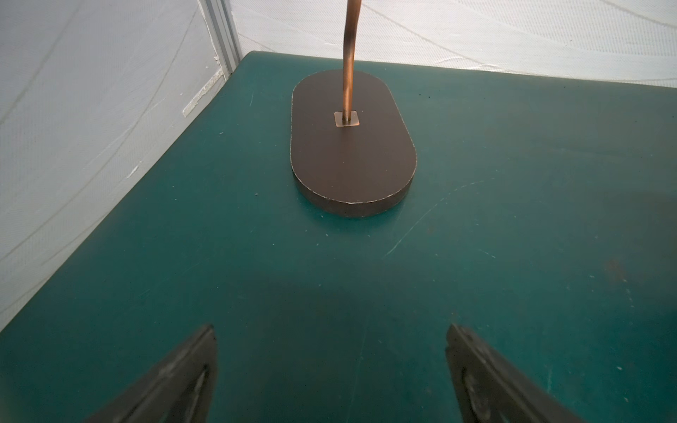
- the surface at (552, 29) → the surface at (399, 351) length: 16.9 inches
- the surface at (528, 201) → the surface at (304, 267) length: 8.0 inches
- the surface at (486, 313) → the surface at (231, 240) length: 7.5 inches
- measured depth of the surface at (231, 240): 7.6 inches
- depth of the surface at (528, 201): 8.3 inches
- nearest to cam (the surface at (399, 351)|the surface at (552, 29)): the surface at (399, 351)
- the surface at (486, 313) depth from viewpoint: 6.1 inches
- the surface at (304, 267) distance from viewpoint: 6.9 inches
